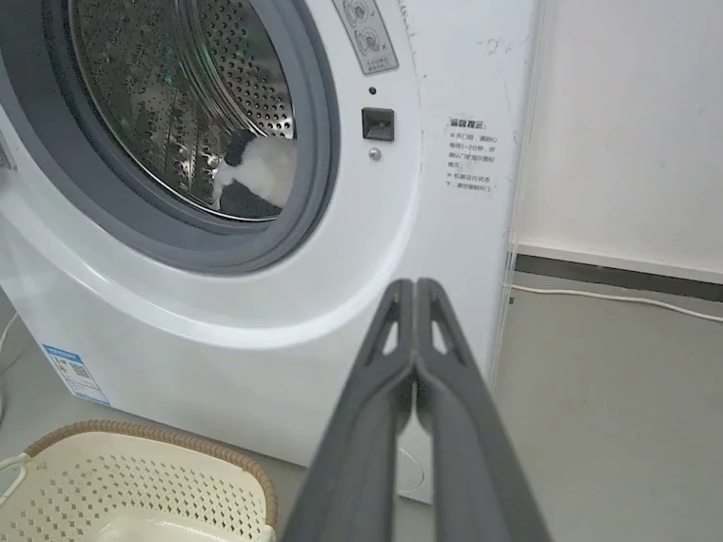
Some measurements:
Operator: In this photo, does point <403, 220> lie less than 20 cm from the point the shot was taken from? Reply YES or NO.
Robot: NO
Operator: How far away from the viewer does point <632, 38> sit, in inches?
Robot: That's 25.2 in.
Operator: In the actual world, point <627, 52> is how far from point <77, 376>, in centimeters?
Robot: Roughly 92.9 cm in a straight line.
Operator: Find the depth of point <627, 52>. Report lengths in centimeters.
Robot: 65.3 cm from the camera.
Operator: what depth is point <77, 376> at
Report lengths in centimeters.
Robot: I'd say 69.1 cm.
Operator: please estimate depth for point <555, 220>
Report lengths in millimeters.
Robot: 848 mm.
